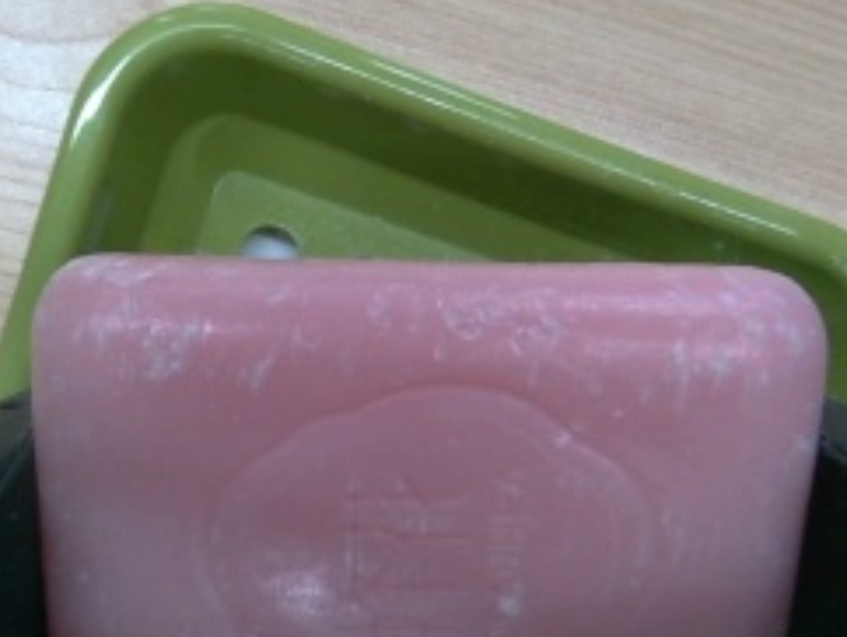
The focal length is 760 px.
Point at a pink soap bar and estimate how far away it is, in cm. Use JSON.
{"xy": [421, 481], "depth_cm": 6.9}
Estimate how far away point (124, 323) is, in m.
0.065
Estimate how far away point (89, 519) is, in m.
0.070
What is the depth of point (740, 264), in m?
0.118
